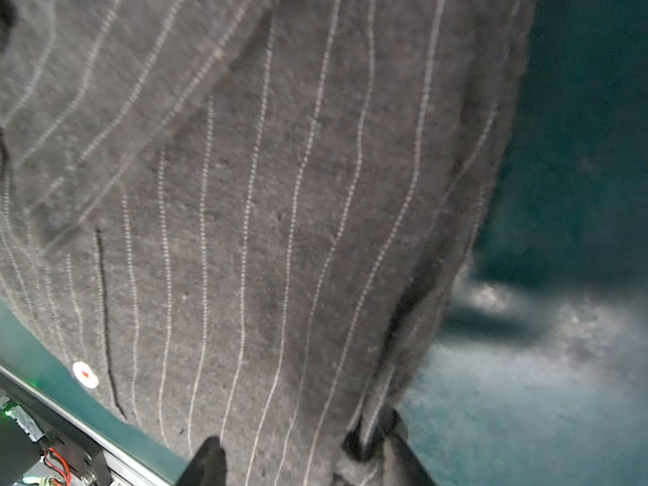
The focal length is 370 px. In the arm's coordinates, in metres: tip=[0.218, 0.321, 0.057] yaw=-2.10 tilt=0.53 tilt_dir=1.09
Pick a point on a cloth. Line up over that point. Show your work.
Cloth: at (203, 119)
Spot straight below the gripper: (316, 411)
Error right in the picture ≈ -0.030 m
Error up in the picture ≈ 0.074 m
Picture right, in the arm's axes = (cos(yaw), sin(yaw)) = (cos(-2.10), sin(-2.10)) = (-0.505, -0.863)
Picture up, in the arm's axes = (-sin(yaw), cos(yaw)) = (0.863, -0.505)
Move = error right × picture right + error up × picture up = -0.030 × (-0.505, -0.863) + 0.074 × (0.863, -0.505) = (0.079, -0.011) m
Target = tip + move = (0.218, 0.321) + (0.079, -0.011) = (0.297, 0.310) m
Distance to move = √(0.079² + (-0.011)²) = 0.080 m
Lined up already (within 0.02 m)? 0.080 ≥ 0.02, so no
